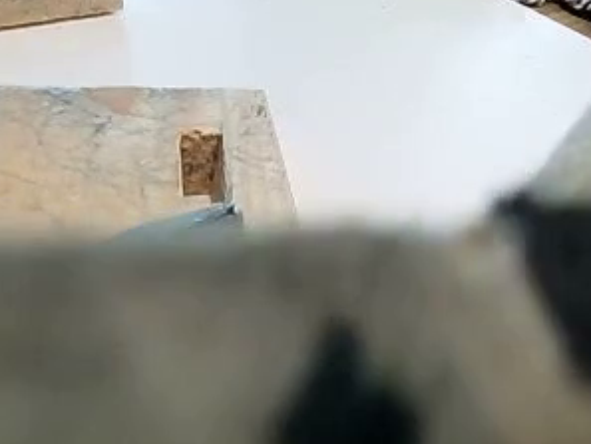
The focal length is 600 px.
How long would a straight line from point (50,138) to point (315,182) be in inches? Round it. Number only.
5
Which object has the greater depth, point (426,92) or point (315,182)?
point (426,92)
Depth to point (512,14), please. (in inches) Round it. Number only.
16
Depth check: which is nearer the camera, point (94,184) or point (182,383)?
point (182,383)
